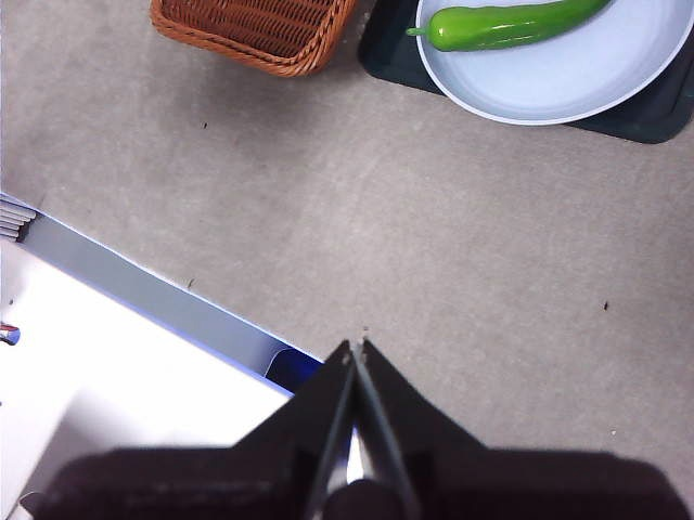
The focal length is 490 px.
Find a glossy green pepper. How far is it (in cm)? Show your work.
Pixel: (508, 24)
Edge pixels: (407, 31), (584, 22)
Size in the image = √((584 - 407)² + (31 - 22)²) = 177 px
Real size ≈ 13.5 cm
Distance = focal length × real size / size in the image = 490 × 13.5 / 177 = 37.4 cm
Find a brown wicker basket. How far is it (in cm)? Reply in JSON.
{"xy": [254, 33], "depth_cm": 47.8}
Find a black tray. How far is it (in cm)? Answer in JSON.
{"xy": [640, 115], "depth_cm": 35.8}
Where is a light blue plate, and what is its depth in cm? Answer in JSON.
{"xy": [565, 80], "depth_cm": 37.7}
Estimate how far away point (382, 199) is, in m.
0.412
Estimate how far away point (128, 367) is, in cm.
45.8
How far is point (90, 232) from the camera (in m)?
0.504
